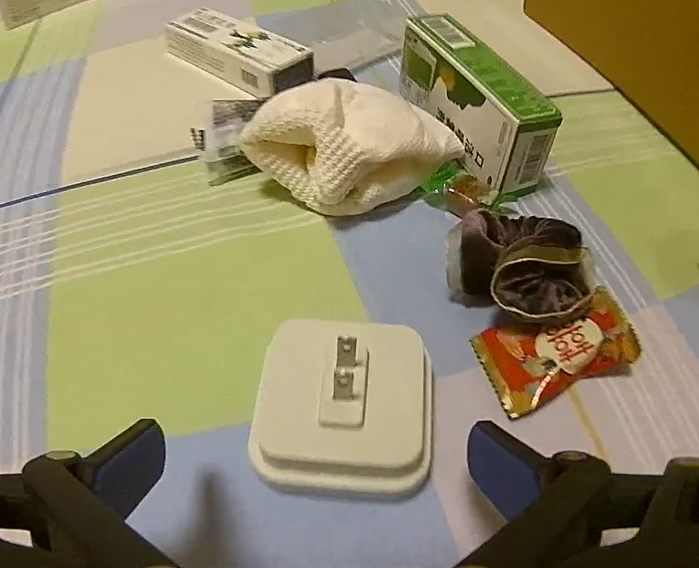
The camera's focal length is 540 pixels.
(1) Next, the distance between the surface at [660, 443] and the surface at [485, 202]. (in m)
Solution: Roughly 0.142m.
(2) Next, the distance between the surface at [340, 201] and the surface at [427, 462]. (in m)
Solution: Roughly 0.128m.
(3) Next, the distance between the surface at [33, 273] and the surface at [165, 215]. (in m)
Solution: Roughly 0.079m.
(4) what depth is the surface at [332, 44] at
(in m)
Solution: 0.375m or so.
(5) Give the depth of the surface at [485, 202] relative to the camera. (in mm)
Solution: 260mm.
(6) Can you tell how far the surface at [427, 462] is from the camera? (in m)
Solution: Around 0.178m.
